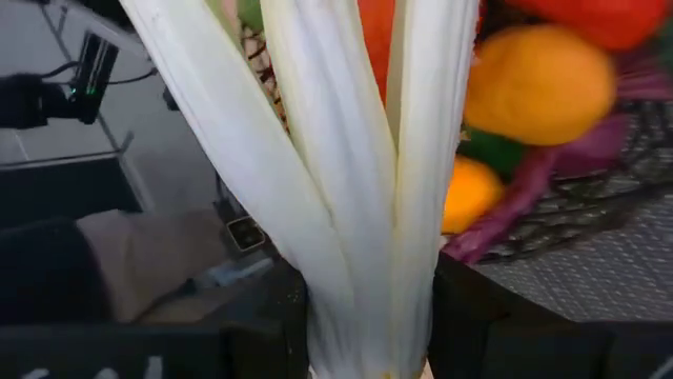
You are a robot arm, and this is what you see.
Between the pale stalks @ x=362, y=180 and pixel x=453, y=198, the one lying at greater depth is pixel x=453, y=198.
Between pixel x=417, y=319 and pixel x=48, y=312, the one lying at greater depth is pixel x=48, y=312.
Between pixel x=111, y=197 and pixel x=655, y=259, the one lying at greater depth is pixel x=111, y=197.
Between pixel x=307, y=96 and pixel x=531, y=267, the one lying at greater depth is pixel x=531, y=267.
